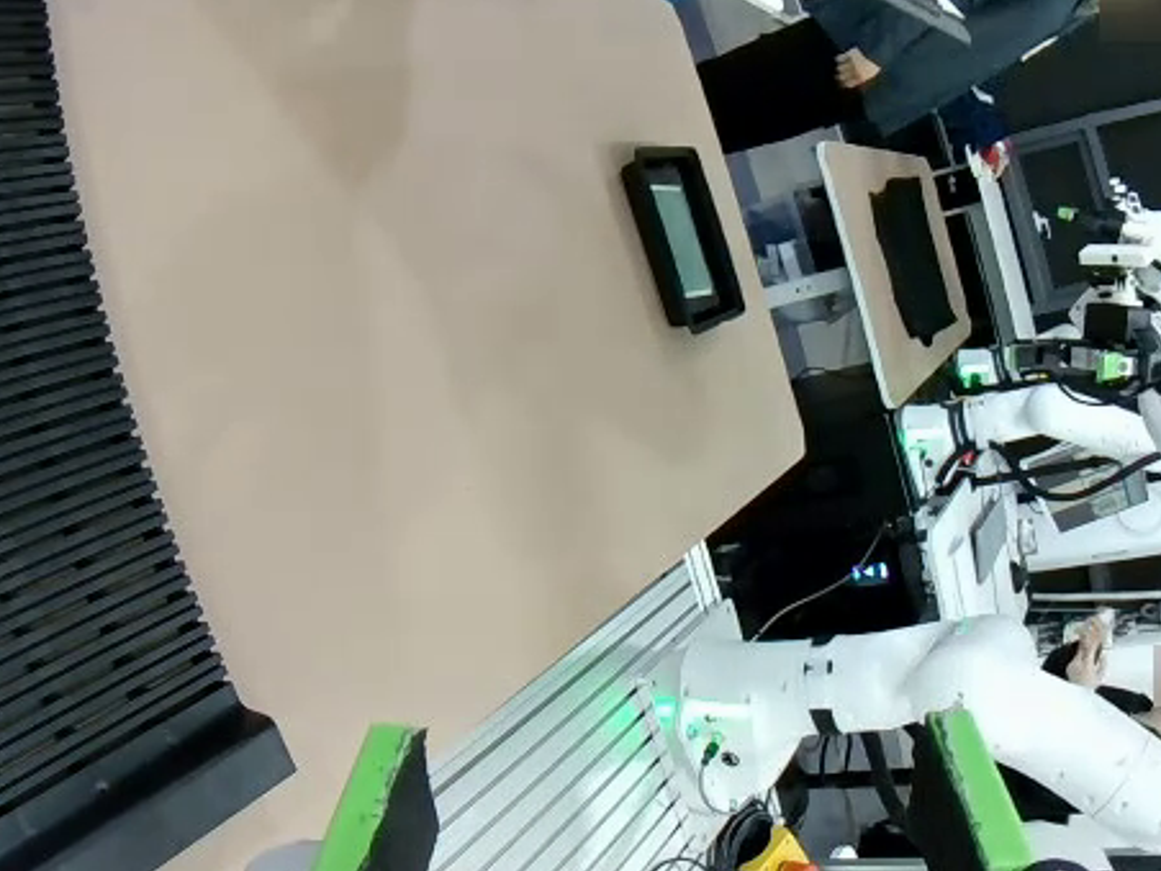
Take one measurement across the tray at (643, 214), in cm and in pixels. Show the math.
Actual size ≈ 19.3 cm
Edges: (653, 148), (712, 328)
Apparent size = √((712 - 653)² + (328 - 148)²) = 189 px
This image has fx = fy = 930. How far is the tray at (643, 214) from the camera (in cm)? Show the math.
Distance = focal length · actual size / apparent size = 930 · 19.3 / 189 = 95.0 cm
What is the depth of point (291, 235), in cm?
51.4
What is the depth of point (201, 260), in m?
0.46
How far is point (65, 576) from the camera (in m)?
0.34
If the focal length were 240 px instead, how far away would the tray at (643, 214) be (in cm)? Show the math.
Distance = focal length · actual size / apparent size = 240 · 19.3 / 189 = 24.5 cm
